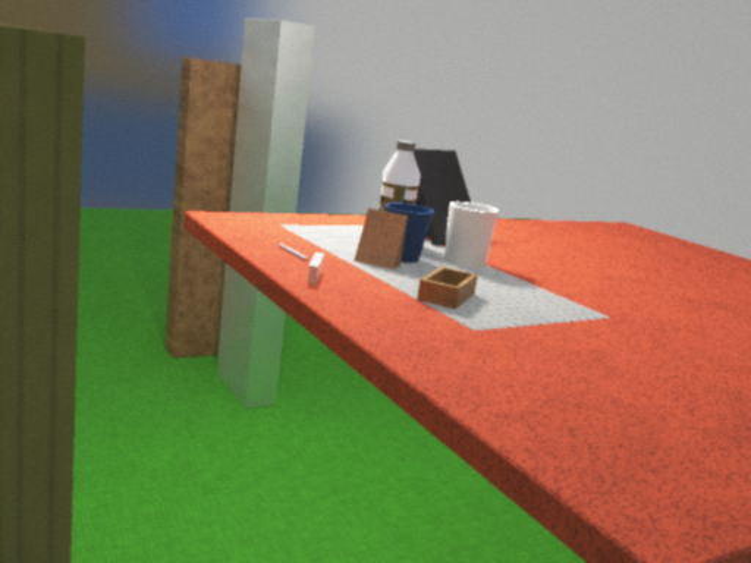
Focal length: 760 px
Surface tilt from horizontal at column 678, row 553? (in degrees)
0°

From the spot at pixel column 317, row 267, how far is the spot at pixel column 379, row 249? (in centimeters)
15.6 cm

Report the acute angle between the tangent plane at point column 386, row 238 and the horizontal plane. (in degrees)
67°

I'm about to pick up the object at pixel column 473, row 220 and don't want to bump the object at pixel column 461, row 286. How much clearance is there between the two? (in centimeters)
12.7 cm

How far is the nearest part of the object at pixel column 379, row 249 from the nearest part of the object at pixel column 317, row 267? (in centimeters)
8.4 cm

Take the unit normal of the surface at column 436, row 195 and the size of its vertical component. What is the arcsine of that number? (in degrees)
34°

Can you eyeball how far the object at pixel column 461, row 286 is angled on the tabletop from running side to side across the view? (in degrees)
68°

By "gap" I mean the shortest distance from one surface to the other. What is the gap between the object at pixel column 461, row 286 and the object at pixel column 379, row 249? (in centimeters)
8.0 cm

